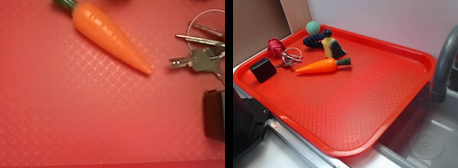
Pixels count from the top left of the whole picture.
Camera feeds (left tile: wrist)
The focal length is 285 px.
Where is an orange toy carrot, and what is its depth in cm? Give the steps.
Location: (101, 29)
Endpoints: (91, 41), (109, 18)
Span in the image = √((109 − 91)² + (41 − 18)²) = 29 px
Physical span ≈ 2.7 cm
Distance from the camera = focal length × physical span ÷ span in the image = 285 × 2.7 ÷ 29 = 26.5 cm
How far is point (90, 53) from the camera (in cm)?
28.8
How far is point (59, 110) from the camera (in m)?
0.284
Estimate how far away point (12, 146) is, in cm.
28.0
